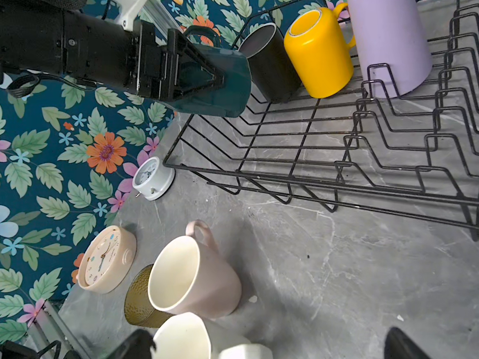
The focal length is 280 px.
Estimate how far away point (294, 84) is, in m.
0.48
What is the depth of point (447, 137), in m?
0.33
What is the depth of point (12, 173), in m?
0.59
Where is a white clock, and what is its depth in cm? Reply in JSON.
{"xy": [152, 179], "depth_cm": 58.1}
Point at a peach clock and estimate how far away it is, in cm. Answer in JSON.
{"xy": [105, 259], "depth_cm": 55.0}
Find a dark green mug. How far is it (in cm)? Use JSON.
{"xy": [226, 87], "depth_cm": 33.6}
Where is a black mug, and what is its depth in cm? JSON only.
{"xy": [271, 62], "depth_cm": 44.5}
